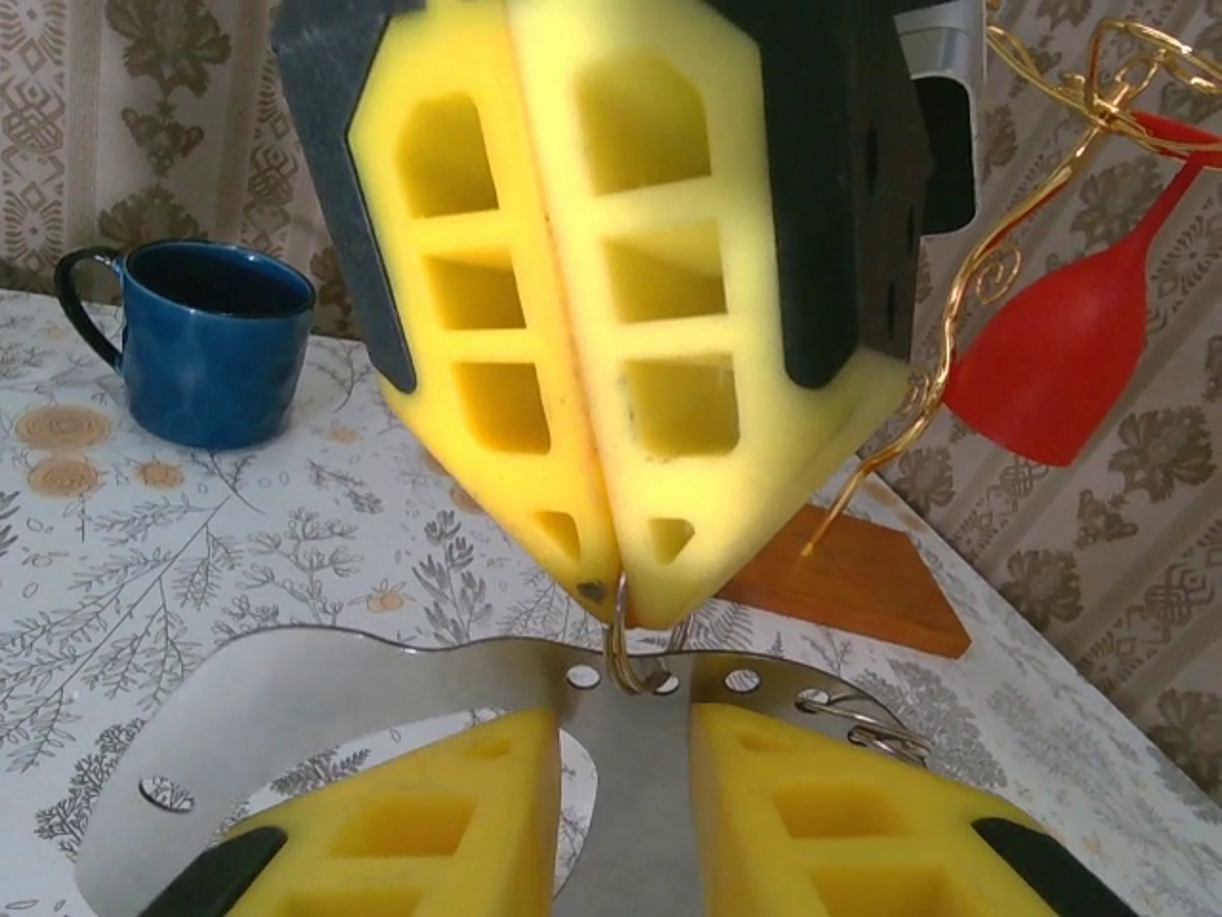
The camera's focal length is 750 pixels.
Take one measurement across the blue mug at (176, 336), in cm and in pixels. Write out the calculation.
True size ≈ 10.7 cm
Opposite edges: (161, 436), (191, 242)
Size in the image = √((191 - 161)² + (436 - 242)²) = 196 px
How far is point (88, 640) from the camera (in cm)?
28.5
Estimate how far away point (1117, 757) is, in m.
0.476
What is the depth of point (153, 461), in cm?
37.8
